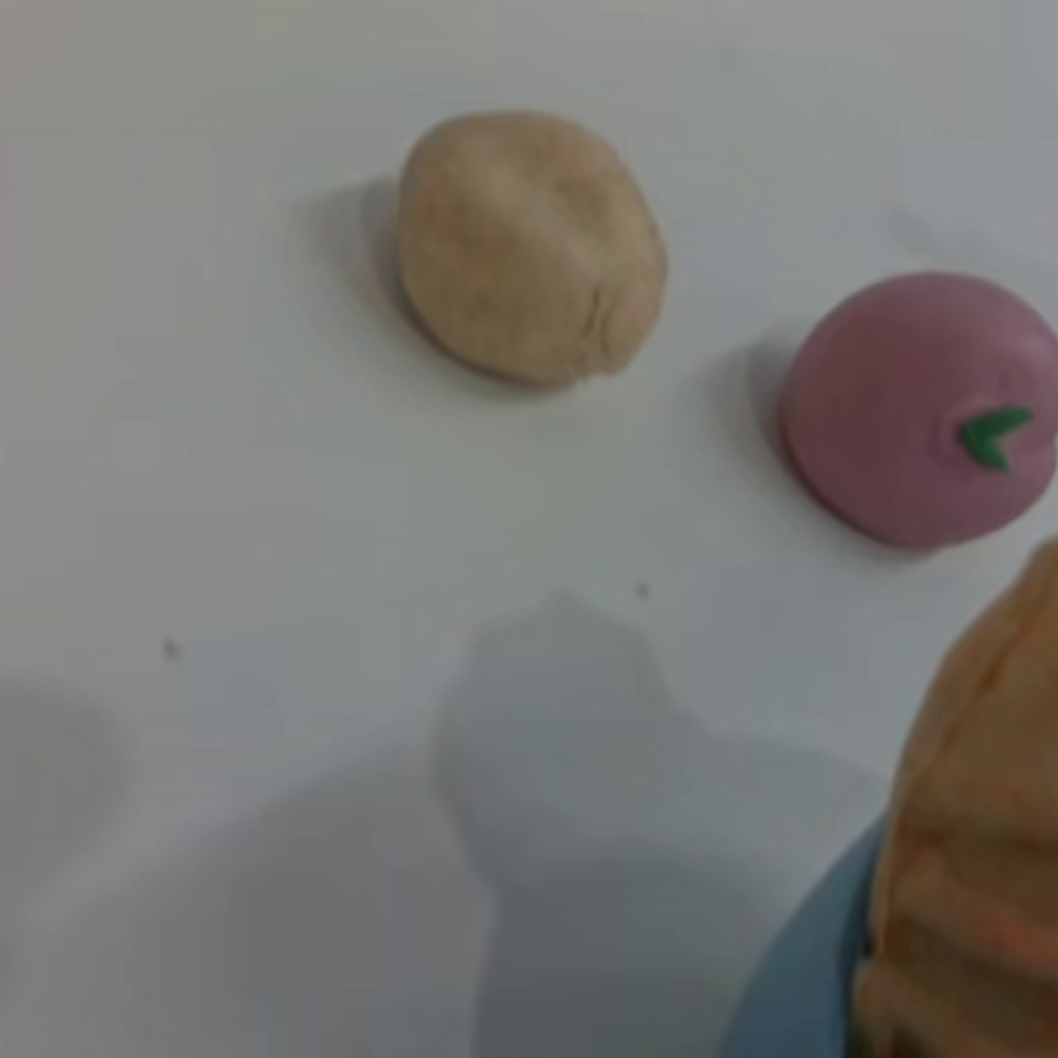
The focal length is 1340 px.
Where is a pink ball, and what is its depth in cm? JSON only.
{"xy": [924, 402], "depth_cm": 31.1}
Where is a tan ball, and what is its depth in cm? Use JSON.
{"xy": [534, 263], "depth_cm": 28.6}
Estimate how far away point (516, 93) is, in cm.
37.3
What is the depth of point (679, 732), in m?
0.279
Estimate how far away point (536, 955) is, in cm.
24.0
